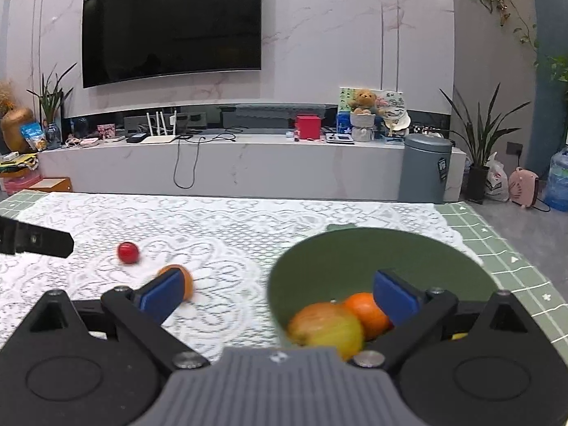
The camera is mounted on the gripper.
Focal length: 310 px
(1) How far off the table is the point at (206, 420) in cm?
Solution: 17.7 cm
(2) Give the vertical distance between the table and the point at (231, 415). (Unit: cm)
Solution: 17.6 cm
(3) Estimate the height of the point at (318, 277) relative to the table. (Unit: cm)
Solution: 4.2 cm
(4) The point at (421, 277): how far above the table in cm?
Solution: 4.2 cm
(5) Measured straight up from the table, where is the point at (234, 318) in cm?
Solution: 0.0 cm
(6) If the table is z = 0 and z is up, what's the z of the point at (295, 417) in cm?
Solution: 17.6 cm
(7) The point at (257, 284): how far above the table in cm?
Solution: 0.0 cm
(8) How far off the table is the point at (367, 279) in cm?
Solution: 2.7 cm
